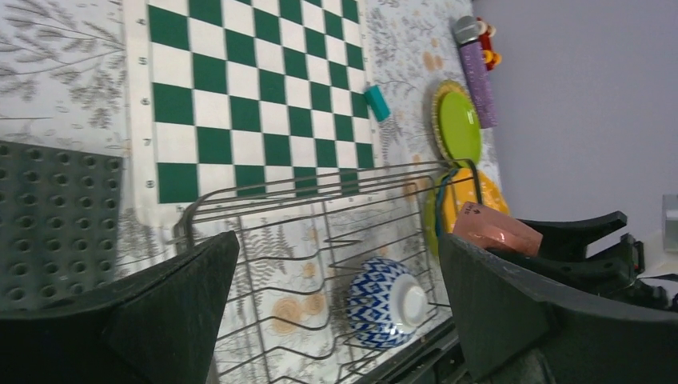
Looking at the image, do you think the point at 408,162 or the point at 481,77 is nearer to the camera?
the point at 408,162

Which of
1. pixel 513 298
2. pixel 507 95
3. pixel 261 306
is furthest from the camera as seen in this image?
pixel 507 95

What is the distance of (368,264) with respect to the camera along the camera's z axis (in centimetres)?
43.1

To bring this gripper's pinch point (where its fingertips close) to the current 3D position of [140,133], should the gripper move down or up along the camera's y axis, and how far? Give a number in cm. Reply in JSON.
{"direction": "up", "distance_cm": 7.3}

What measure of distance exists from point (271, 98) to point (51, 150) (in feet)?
0.698

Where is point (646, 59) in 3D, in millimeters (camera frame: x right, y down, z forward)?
(575, -256, 640)

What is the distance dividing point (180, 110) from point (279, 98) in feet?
0.388

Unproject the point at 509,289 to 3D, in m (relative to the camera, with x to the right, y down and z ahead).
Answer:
(0.043, 0.024, 0.086)

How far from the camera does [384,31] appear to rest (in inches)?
22.20

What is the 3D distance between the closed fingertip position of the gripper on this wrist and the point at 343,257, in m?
0.304

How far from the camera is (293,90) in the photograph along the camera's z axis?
419 millimetres

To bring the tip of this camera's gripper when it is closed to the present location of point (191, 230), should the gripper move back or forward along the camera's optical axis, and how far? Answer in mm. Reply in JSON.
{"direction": "forward", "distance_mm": 170}

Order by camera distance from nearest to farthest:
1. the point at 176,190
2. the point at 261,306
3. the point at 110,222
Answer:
the point at 110,222, the point at 176,190, the point at 261,306

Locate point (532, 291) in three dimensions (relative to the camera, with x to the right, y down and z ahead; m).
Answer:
(0.046, 0.023, 0.082)

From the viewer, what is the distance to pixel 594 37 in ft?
2.263

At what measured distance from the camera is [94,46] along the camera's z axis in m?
0.282

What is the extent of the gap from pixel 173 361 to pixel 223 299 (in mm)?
40

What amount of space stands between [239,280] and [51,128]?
20.0cm

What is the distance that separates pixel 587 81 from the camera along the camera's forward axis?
70.6cm

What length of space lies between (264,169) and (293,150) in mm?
48

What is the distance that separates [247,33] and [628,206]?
77.1cm

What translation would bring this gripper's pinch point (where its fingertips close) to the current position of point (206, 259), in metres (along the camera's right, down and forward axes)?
(-0.043, 0.003, -0.035)

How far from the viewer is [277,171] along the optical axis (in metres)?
0.390

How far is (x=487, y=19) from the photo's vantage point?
2.732ft

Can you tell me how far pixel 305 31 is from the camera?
17.42 inches

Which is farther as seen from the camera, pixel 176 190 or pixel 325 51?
pixel 325 51

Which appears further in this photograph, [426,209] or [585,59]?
[585,59]
